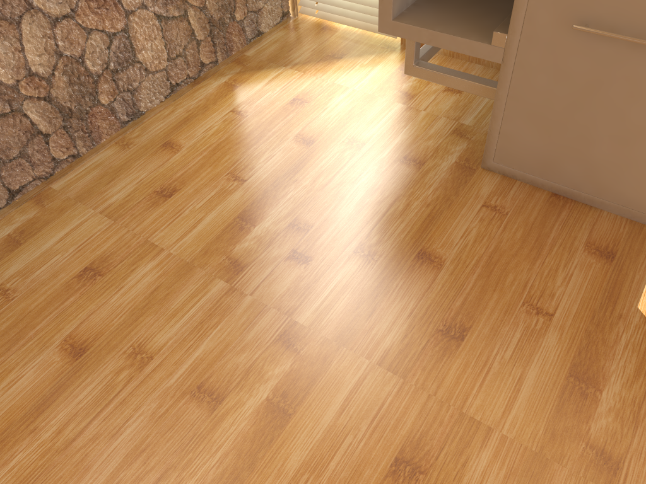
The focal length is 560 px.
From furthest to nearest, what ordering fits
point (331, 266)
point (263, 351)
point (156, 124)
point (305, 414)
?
point (156, 124) → point (331, 266) → point (263, 351) → point (305, 414)

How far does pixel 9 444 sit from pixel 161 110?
1.08 meters

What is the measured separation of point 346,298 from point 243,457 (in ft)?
1.30

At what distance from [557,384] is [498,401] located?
123 mm

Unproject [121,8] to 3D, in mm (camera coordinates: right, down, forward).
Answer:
(-544, -631, 1510)

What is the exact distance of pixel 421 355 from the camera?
1.12m

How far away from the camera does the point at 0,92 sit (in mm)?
1325

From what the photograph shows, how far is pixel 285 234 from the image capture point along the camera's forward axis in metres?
1.37

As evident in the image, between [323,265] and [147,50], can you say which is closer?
[323,265]

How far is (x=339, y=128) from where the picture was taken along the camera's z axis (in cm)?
165

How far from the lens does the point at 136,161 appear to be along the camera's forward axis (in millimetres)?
1596

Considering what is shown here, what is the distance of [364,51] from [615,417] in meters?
1.42

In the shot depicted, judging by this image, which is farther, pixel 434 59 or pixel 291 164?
pixel 434 59

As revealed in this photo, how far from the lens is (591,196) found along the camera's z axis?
136cm

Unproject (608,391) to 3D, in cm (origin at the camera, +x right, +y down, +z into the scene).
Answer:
(53, 28, 105)

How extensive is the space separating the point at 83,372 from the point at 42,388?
8 cm

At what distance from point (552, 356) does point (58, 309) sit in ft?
3.45

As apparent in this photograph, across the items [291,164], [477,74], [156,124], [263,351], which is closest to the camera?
[263,351]

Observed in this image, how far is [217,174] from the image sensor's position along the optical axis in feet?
5.05

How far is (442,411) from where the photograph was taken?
103 centimetres

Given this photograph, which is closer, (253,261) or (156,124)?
(253,261)

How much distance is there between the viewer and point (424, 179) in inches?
58.3

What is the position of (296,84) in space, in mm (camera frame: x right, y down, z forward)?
(-88, -519, 1838)
